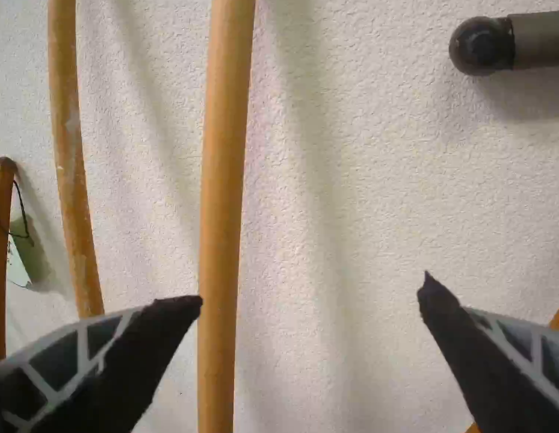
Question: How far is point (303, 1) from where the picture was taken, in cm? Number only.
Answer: 25.9

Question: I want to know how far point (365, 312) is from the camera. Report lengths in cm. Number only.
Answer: 35.2

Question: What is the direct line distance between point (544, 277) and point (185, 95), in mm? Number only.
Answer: 355

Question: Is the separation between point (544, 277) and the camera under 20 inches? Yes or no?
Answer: yes

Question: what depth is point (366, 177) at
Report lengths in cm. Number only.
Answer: 29.7

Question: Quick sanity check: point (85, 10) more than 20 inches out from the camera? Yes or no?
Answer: no

